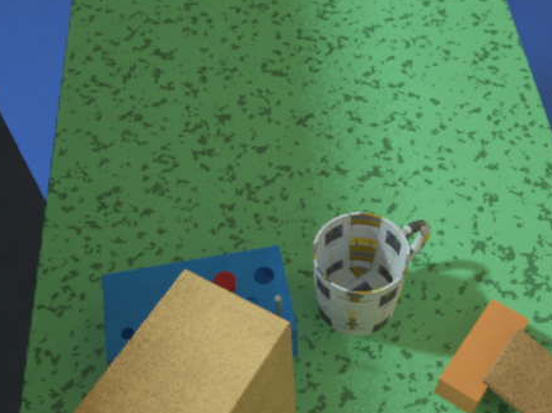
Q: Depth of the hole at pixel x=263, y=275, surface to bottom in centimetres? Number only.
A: 1.4
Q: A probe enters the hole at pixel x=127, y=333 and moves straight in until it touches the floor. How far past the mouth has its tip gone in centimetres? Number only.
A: 1.1
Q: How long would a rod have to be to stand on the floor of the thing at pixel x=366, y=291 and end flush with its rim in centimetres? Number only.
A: 7.7
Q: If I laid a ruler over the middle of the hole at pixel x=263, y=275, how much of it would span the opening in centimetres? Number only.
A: 1.8
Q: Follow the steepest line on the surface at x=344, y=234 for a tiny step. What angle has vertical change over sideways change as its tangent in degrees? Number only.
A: 88
